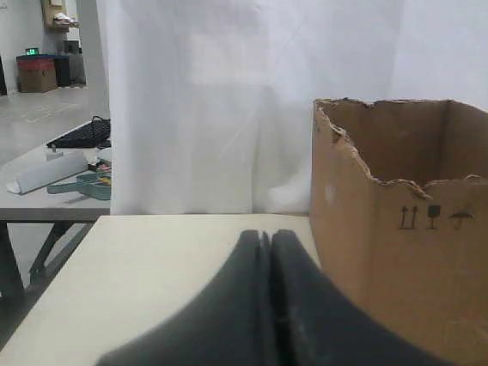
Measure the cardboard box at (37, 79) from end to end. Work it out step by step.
True size: about 37.0 cm
Endpoints: (35, 59), (39, 92)
Size in the image = sqrt((39 - 35)^2 + (92 - 59)^2) = 33 px
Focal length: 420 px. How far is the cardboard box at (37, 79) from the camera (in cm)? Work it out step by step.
Distance = focal length * true size / size in the image = 420 * 37.0 / 33 = 470.9 cm
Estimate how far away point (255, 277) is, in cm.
9.0
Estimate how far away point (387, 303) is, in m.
0.360
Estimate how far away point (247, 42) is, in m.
0.607
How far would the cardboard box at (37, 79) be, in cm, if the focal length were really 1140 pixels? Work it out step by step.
Distance = focal length * true size / size in the image = 1140 * 37.0 / 33 = 1278.2 cm
